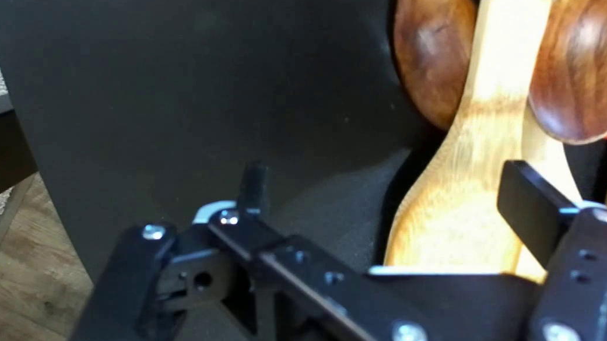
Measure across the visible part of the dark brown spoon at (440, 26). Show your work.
Physical size ~ 3.1 cm
Opposite edges: (392, 31), (474, 24)
Size in the image = sqrt((474 - 392)**2 + (31 - 24)**2) = 82 px
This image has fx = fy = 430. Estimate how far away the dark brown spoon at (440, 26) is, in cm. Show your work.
Depth = focal length * physical size / size in the image = 430 * 3.1 / 82 = 16.3 cm
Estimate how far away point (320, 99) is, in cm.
18.6
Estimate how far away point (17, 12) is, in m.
0.177
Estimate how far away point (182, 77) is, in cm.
18.3
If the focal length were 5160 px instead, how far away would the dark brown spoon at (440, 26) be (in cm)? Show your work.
Depth = focal length * physical size / size in the image = 5160 * 3.1 / 82 = 195.1 cm
